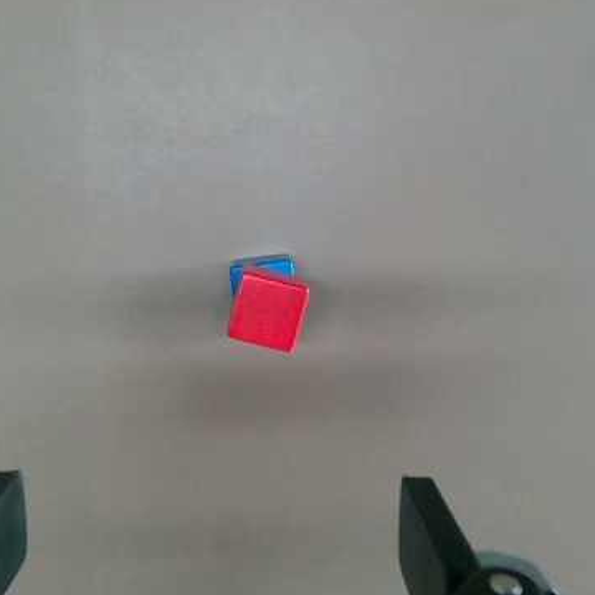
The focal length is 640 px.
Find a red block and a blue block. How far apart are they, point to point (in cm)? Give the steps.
Red block: at (273, 299), depth ≈ 45.4 cm
Blue block: at (280, 263), depth ≈ 49.9 cm
Difference in the image plane ≈ 2.6 cm
Depth difference = 49.9 - 45.4 = 4.5 cm
Total distance = √(difference in the image plane² + depth difference²) = √(2.6² + 4.5²) = 5.2 cm
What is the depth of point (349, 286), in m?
0.552
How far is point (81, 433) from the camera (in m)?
0.566
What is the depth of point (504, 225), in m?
0.547
